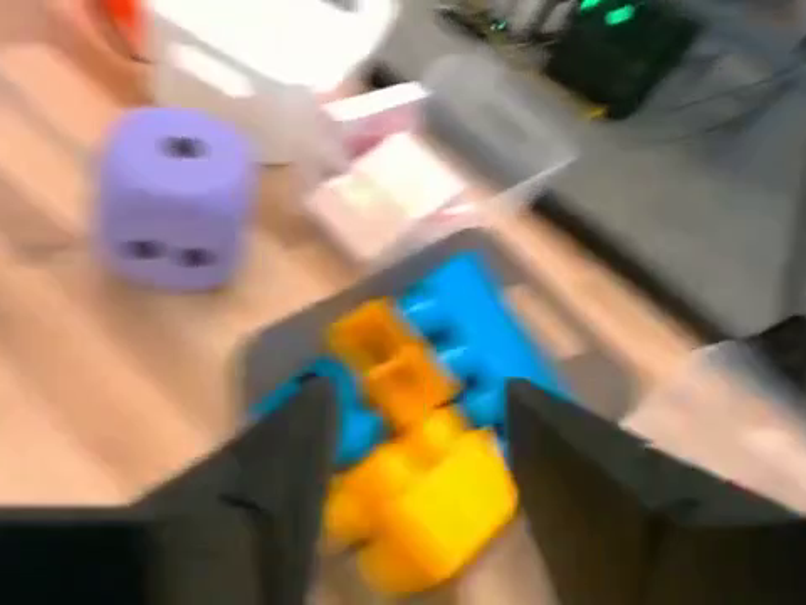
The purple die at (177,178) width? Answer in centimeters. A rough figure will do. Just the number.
8
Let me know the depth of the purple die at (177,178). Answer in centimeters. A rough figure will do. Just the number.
28
